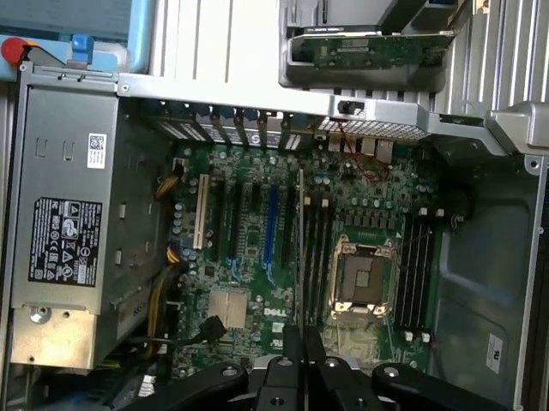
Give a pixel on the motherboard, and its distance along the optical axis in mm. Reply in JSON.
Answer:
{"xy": [250, 283], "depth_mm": 403}

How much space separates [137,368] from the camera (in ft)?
1.16

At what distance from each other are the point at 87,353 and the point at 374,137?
1.095ft

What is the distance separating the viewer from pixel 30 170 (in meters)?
0.25

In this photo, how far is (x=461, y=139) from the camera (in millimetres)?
301

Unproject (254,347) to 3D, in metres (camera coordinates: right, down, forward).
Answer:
(-0.023, 0.166, 0.404)

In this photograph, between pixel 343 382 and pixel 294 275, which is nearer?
pixel 343 382

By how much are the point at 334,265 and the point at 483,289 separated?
153 mm

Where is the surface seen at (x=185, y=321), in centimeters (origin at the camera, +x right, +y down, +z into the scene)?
(-10.5, 13.4, 40.2)

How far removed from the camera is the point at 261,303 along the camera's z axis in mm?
403

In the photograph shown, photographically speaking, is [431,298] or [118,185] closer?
[118,185]

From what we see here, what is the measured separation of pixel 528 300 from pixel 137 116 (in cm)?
34.6

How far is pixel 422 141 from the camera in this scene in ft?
1.23

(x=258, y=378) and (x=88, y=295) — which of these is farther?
(x=88, y=295)

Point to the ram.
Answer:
(300, 248)

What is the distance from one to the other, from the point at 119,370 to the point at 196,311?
9.9 cm

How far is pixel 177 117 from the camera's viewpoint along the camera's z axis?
0.29m

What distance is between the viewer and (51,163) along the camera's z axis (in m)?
0.25

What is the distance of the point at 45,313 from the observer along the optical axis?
25.3 cm
